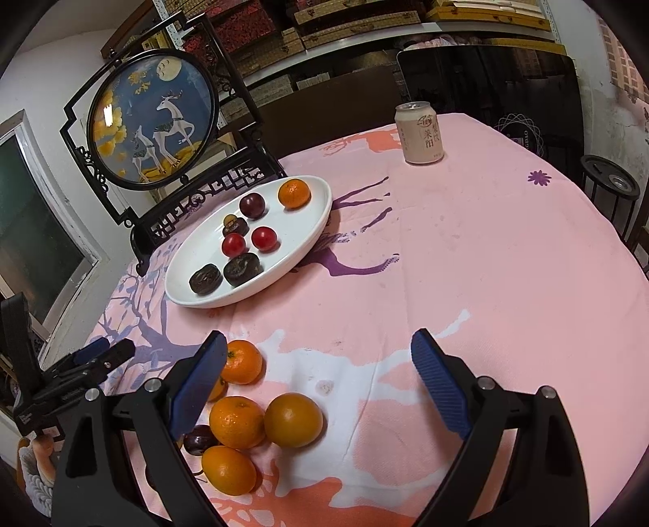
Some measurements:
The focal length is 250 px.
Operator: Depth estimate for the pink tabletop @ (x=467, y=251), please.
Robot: Looks like 0.193 meters.
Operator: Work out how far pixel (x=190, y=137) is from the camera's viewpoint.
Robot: Depth: 0.407 meters.
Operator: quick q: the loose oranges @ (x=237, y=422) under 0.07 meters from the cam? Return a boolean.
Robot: False
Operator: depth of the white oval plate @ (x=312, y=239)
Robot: Estimated at 0.242 meters.
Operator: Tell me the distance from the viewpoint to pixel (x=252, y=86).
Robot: It's about 0.957 meters away.
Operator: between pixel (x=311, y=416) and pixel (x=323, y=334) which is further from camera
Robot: Pixel (x=323, y=334) is farther.
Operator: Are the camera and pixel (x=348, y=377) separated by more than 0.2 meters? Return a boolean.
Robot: False
